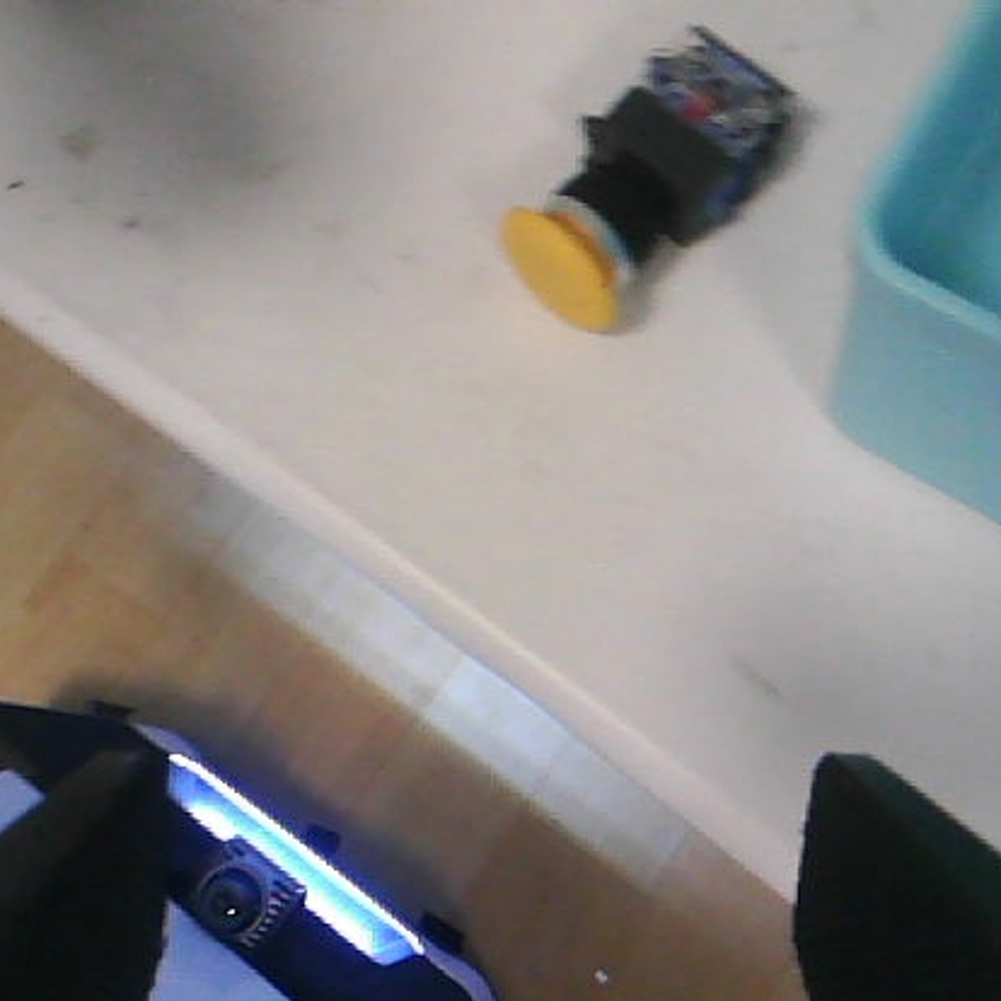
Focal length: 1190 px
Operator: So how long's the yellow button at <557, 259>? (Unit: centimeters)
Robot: Around 4 cm.
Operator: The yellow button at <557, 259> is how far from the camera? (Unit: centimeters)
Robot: Around 31 cm.
